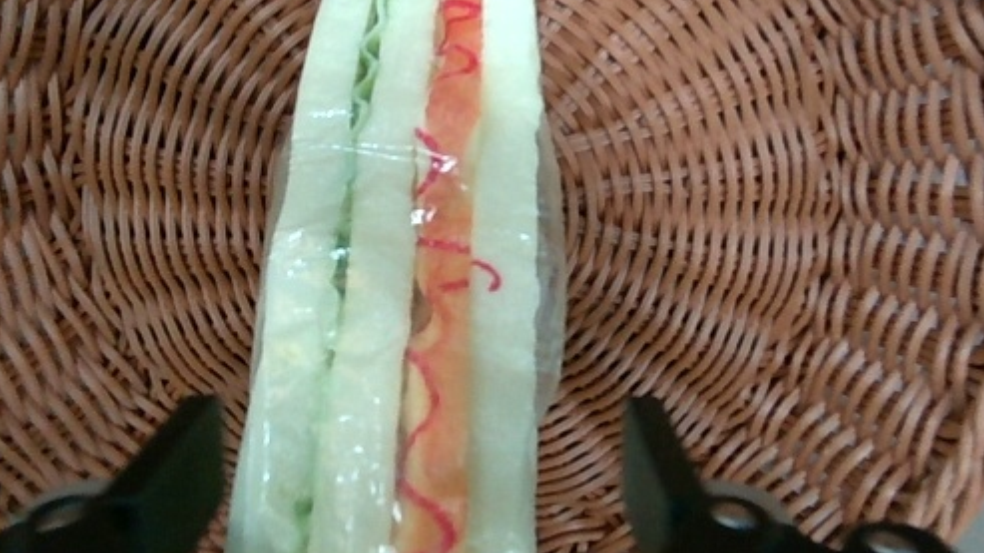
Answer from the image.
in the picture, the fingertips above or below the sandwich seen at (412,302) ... Below.
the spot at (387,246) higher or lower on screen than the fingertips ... Higher.
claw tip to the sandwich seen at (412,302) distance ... 4.0 centimetres.
